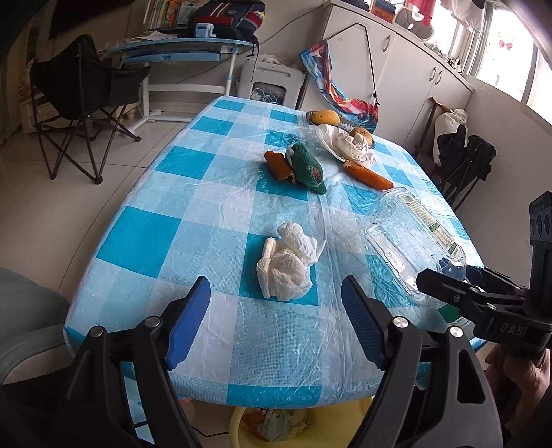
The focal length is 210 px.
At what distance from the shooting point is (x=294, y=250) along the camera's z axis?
14.7cm

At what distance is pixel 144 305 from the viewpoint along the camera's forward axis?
10.6 cm

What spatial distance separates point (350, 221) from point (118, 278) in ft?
0.69

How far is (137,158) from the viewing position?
0.88 meters

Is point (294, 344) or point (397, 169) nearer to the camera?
point (294, 344)

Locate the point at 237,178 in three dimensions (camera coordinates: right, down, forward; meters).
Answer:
(-0.039, -0.048, 0.215)

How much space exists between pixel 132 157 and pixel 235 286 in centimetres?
109.7

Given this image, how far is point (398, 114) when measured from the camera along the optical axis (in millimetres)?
1105

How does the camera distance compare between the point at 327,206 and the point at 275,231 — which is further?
the point at 327,206

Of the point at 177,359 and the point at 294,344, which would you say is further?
the point at 294,344

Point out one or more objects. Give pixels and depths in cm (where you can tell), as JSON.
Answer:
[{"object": "folding chair", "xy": [79, 96]}, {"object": "yellow bin", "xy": [238, 420]}, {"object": "bottle", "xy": [410, 234]}, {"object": "checked tablecloth", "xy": [214, 214], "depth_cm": 17.3}, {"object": "crumpled white tissue", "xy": [286, 261], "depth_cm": 13.6}]

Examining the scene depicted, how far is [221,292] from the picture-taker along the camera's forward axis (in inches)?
5.07

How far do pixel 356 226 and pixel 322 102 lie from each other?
1.18 m

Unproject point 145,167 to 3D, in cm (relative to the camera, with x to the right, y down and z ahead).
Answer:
(-61.2, -26.9, 85.0)

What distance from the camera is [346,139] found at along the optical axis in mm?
285

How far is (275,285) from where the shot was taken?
0.13 m

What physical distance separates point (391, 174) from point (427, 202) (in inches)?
3.23

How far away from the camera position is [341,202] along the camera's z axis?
0.753 ft
